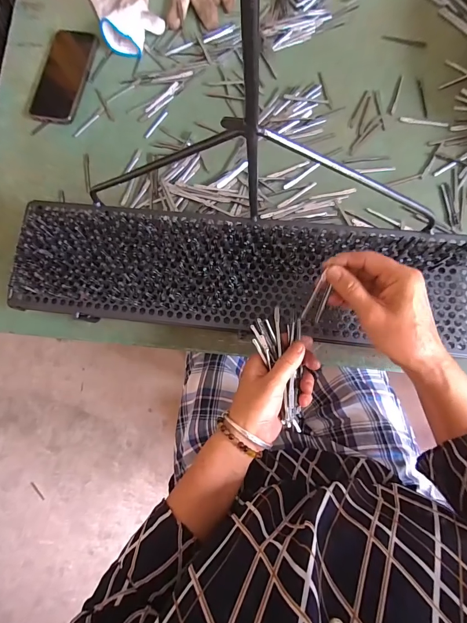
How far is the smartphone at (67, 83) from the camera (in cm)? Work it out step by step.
Opposite edges: (80, 31), (48, 122)
True size across the view ≈ 15.5 cm
Apparent size = √((80 − 48)² + (122 − 31)²) = 96 px
Focal length ≈ 320 px
Depth = focal length × true size ÷ apparent size = 320 × 15.5 ÷ 96 = 51.7 cm
